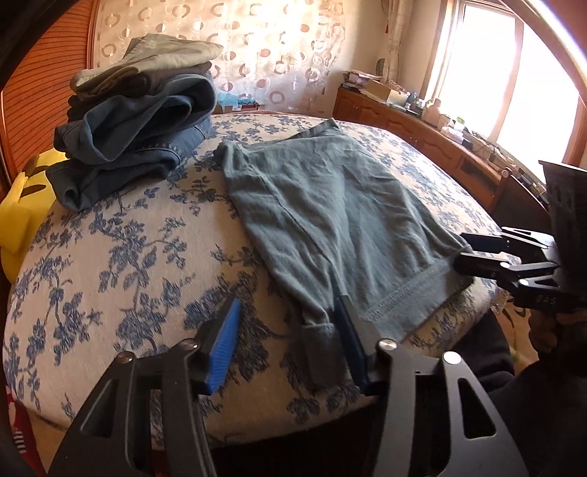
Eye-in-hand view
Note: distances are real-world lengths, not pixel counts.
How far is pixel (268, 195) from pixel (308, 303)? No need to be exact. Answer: Approximately 10 centimeters.
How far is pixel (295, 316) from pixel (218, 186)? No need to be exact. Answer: Approximately 15 centimeters.
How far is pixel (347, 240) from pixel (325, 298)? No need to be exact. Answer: Approximately 6 centimeters.
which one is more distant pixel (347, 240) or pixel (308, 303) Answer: Pixel (347, 240).
